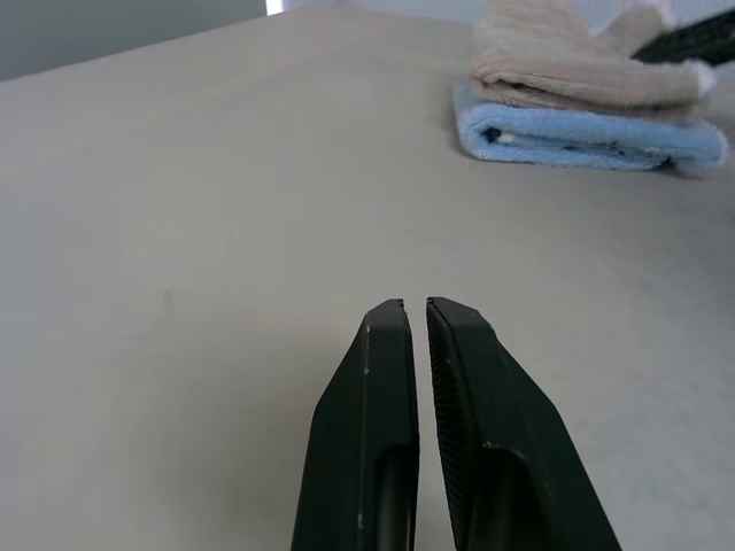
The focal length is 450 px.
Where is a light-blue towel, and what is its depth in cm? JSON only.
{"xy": [496, 132], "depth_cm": 31.2}
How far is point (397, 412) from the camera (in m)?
0.062
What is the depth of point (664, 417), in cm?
16.8
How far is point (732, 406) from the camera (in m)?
0.174
